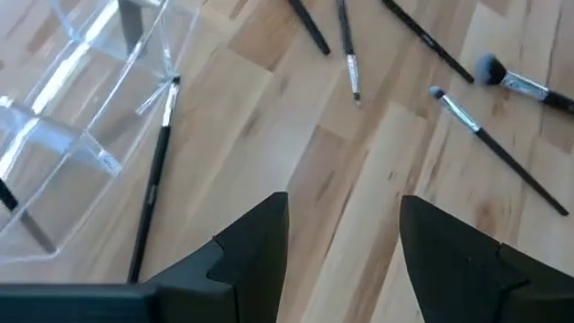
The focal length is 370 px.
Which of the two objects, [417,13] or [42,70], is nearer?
[42,70]

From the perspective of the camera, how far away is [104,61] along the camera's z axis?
0.805 ft

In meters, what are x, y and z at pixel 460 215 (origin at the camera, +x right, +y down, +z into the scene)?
(0.132, 0.041, 0.272)

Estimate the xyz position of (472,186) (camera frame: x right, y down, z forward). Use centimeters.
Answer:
(14.6, 1.9, 28.0)

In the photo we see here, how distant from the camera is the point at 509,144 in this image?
29.7cm

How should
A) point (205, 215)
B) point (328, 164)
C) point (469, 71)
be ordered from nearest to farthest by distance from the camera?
point (205, 215), point (328, 164), point (469, 71)

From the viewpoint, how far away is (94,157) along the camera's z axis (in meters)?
0.231

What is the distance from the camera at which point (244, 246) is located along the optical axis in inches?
2.82

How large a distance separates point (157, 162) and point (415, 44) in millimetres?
223

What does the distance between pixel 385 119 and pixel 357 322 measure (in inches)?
5.68

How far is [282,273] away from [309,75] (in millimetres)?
202

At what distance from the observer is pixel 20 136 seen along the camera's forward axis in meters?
0.225

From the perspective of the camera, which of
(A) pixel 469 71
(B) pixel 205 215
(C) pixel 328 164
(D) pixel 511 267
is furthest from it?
(A) pixel 469 71

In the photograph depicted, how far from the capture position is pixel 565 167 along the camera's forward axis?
0.304 meters

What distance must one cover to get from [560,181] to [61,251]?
37.1 cm

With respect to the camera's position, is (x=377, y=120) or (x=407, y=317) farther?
(x=377, y=120)

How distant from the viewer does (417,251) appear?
0.090 m

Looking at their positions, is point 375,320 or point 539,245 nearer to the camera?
point 375,320

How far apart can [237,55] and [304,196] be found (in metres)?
0.111

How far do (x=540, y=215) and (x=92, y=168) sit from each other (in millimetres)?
330

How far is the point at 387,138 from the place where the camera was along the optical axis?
275 millimetres

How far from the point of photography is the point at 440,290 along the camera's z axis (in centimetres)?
7.9

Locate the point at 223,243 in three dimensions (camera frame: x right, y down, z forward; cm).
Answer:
(-1.2, 1.6, 7.3)
